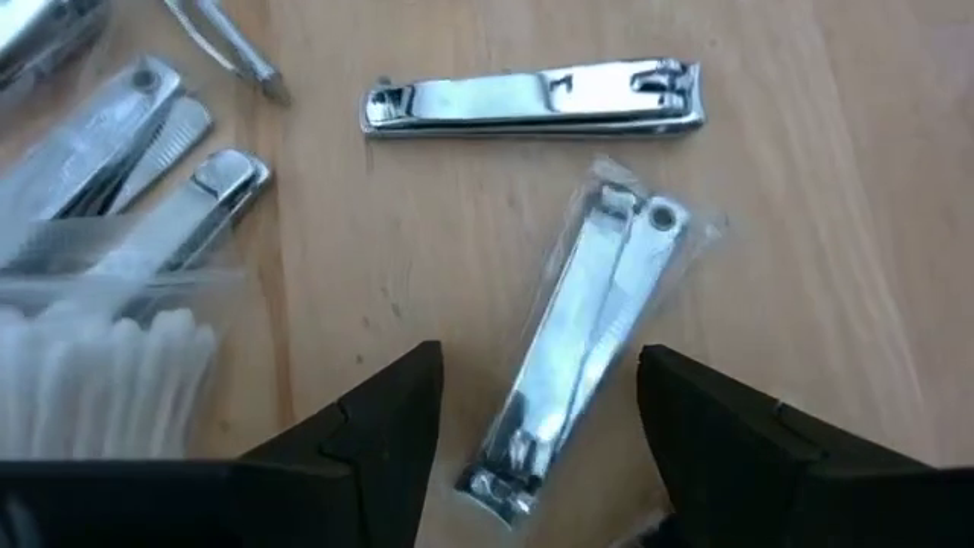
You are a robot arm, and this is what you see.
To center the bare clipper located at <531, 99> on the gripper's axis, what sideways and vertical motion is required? The gripper should go 0.1 centimetres left and 5.4 centimetres up.
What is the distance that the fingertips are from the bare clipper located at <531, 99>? Estimated at 5.9 centimetres.
